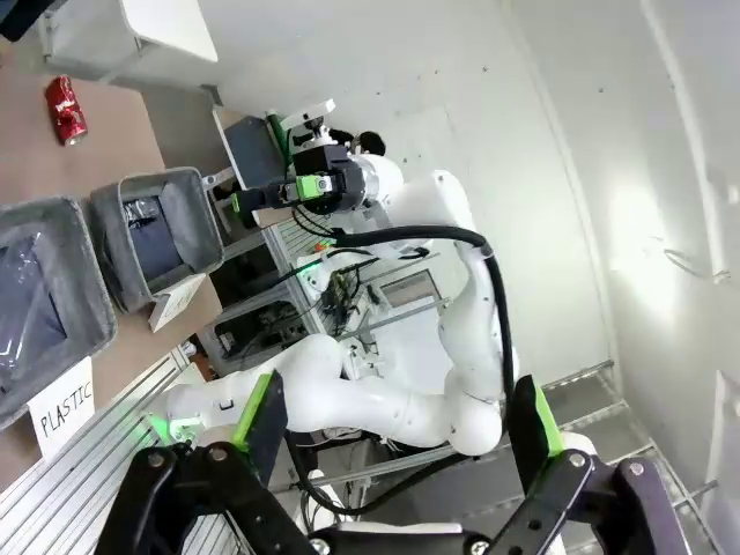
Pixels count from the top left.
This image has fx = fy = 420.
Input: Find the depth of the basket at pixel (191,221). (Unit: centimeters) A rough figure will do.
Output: 85
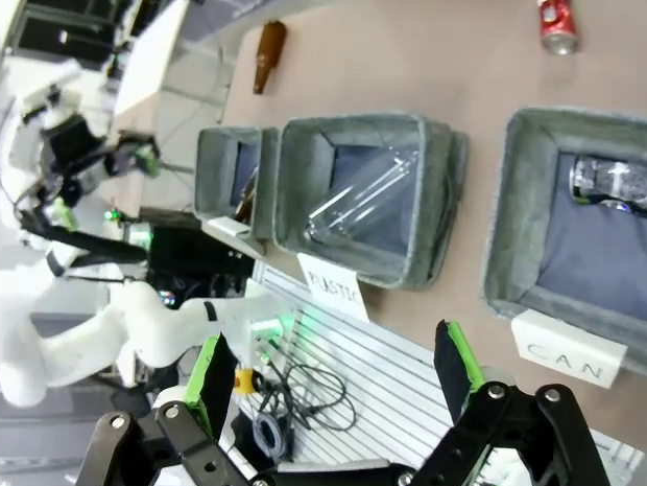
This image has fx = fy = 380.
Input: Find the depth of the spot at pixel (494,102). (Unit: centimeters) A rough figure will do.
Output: 46
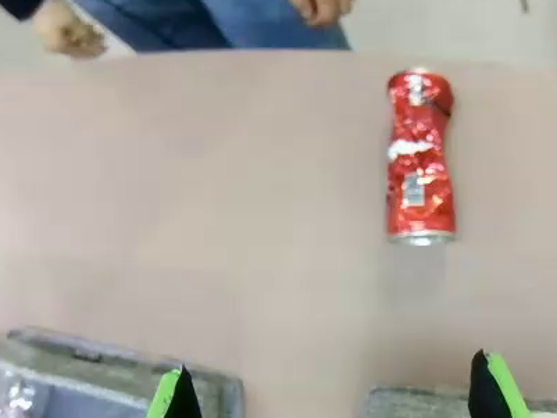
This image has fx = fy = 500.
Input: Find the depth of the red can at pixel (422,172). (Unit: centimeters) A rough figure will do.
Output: 35
